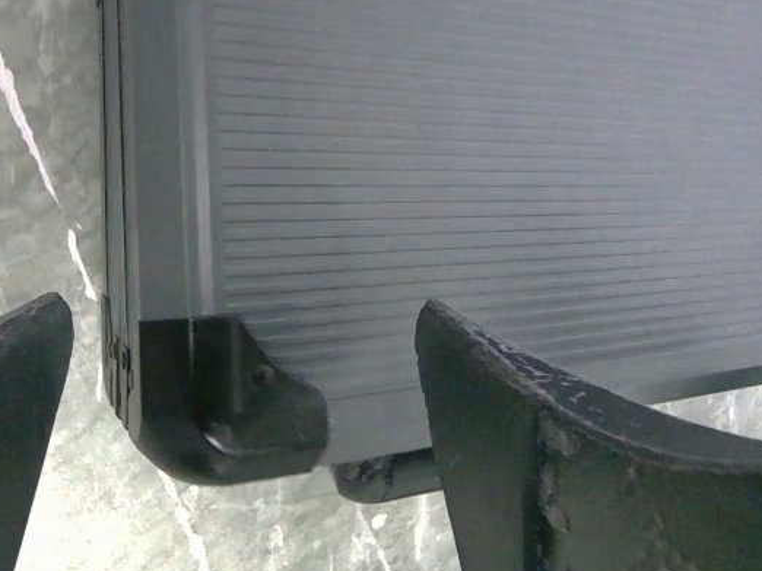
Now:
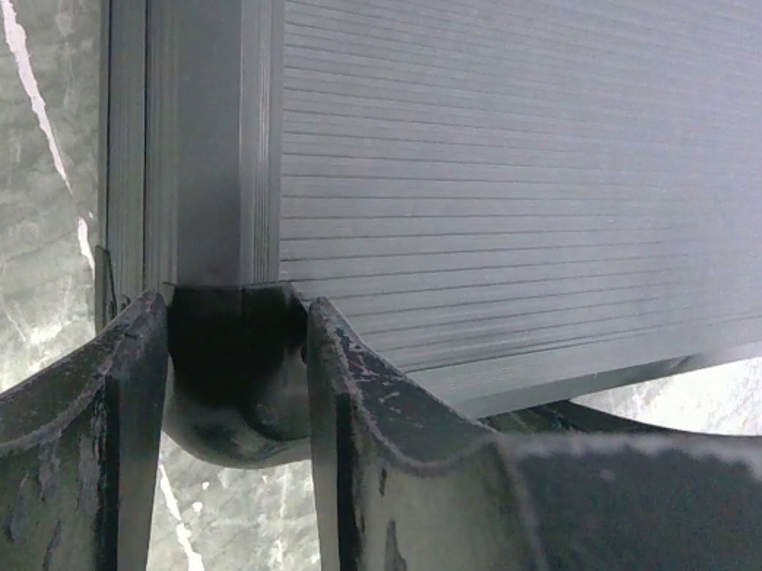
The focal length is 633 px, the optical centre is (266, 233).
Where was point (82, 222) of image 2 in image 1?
[71, 232]
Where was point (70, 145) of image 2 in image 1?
[57, 166]
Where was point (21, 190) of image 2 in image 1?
[16, 207]
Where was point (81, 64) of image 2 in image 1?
[62, 97]
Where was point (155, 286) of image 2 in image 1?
moved
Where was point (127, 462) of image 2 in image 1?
on the gripper
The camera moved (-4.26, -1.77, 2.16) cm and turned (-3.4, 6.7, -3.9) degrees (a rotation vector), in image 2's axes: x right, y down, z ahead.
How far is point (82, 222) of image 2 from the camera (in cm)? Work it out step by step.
Same point in image 1: (71, 232)
Lens distortion: small
Without the rotation = (71, 232) rotated by (3.4, -6.7, 3.9) degrees = (-12, 177)
Disparity in x = -12 - 82 = -94 px
Pixels from centre = -12 - 266 = -278 px
Depth = (focal length * move right - pixels from centre * move ahead) / disparity = (633 * (-4.26) - (-278) * 2.16) / (-94) = (-2696.58 - (-600.48)) / (-94) = -2096.1 / (-94) = 22.3 cm
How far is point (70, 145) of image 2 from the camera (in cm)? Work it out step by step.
Same point in image 1: (57, 166)
Lens distortion: small
Without the rotation = (57, 166) rotated by (3.4, -6.7, 3.9) degrees = (-24, 106)
Disparity in x = -24 - 70 = -94 px
Pixels from centre = -24 - 266 = -290 px
Depth = (focal length * move right - pixels from centre * move ahead) / disparity = (633 * (-4.26) - (-290) * 2.16) / (-94) = (-2696.58 - (-626.4)) / (-94) = -2070.18 / (-94) = 22.0 cm
